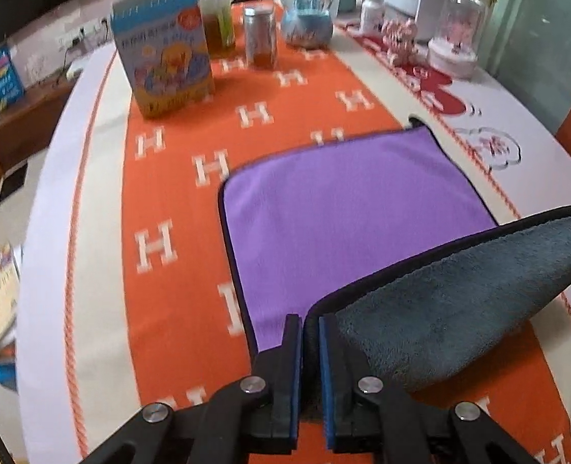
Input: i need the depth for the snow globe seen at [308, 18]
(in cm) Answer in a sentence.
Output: The snow globe seen at [308, 18] is at a depth of 48.3 centimetres.
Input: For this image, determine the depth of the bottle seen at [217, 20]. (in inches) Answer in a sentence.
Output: The camera is separated from the bottle seen at [217, 20] by 18.0 inches.
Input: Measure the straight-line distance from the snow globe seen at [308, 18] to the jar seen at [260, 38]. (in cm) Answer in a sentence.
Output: Taking depth into account, the snow globe seen at [308, 18] and the jar seen at [260, 38] are 12.7 centimetres apart.
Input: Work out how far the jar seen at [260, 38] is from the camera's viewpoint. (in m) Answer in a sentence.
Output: The range from the camera to the jar seen at [260, 38] is 0.437 metres.
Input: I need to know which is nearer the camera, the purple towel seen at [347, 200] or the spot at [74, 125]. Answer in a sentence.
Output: Comparing how far the purple towel seen at [347, 200] and the spot at [74, 125] are from the camera, the nearer is the purple towel seen at [347, 200].
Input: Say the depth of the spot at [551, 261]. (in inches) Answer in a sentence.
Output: The camera sees the spot at [551, 261] at a depth of 5.5 inches.
